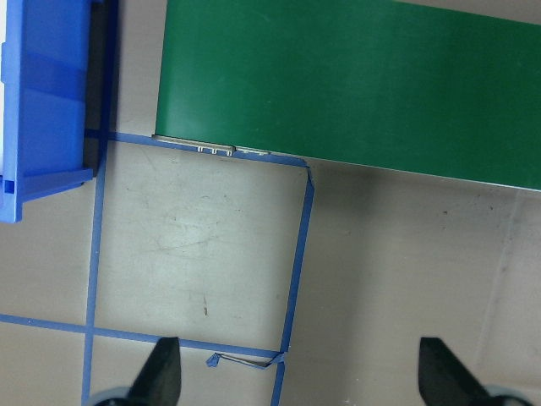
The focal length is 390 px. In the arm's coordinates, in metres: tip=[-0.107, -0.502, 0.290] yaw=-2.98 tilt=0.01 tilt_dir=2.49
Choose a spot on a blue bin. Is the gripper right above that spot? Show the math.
Blue bin: at (46, 46)
Where the gripper would land: (283, 222)
Offset right in the picture ≈ -0.206 m
Offset up in the picture ≈ 0.177 m
Picture right, in the arm's axes = (cos(yaw), sin(yaw)) = (cos(-2.98), sin(-2.98)) = (-0.987, -0.161)
Picture up, in the arm's axes = (-sin(yaw), cos(yaw)) = (0.161, -0.987)
Move = offset right × picture right + offset up × picture up = -0.206 × (-0.987, -0.161) + 0.177 × (0.161, -0.987) = (0.232, -0.142) m
New position = tip + move = (-0.107, -0.502) + (0.232, -0.142) = (0.125, -0.644) m
Length of the move = √(0.232² + (-0.142)²) = 0.272 m
Lined up (within 0.02 m)? 0.272 ≥ 0.02, so no
